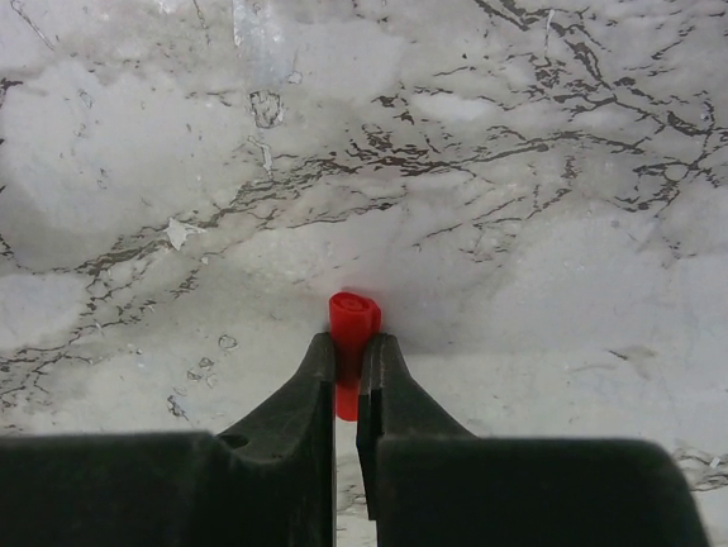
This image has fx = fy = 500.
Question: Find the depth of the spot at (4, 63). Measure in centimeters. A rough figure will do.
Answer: 12

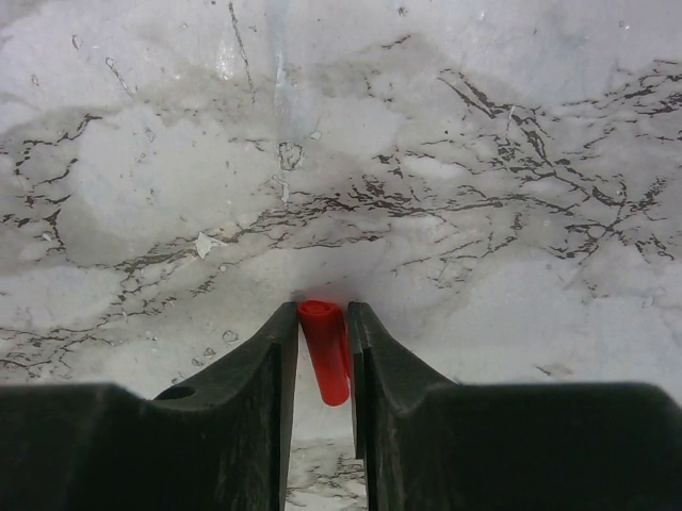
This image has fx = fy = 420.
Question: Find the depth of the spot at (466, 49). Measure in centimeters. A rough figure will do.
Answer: 12

